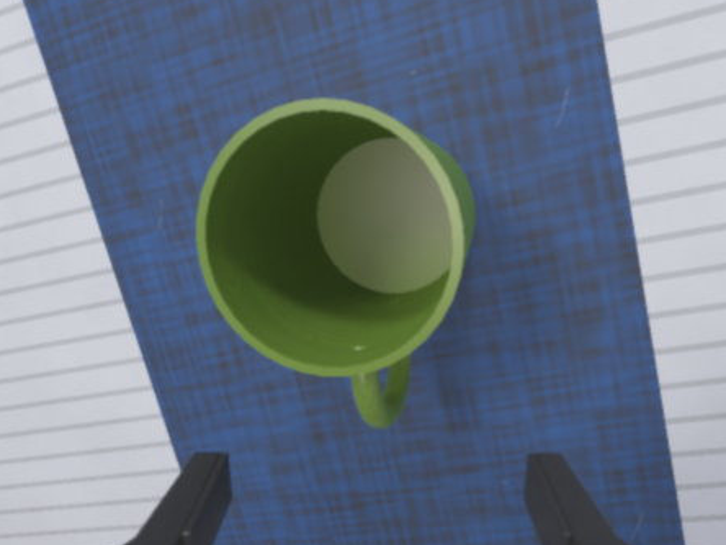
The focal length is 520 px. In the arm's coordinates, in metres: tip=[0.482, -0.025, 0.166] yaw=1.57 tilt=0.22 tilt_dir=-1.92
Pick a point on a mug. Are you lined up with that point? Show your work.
Mug: at (336, 243)
Spot straight below the gripper: (438, 316)
Offset right in the image ≈ -0.053 m
Offset up in the image ≈ 0.036 m
Image right, in the arm's axes = (cos(yaw), sin(yaw)) = (cos(1.57), sin(1.57)) = (0.001, 1.000)
Image up, in the arm's axes = (-sin(yaw), cos(yaw)) = (-1.000, 0.001)
Move = offset right × image right + offset up × image up = -0.053 × (0.001, 1.000) + 0.036 × (-1.000, 0.001) = (-0.036, -0.053) m
New position = tip + move = (0.482, -0.025) + (-0.036, -0.053) = (0.446, -0.078) m
Distance to move = √((-0.036)² + (-0.053)²) = 0.064 m
Lined up (within 0.02 m)? 0.064 ≥ 0.02, so no
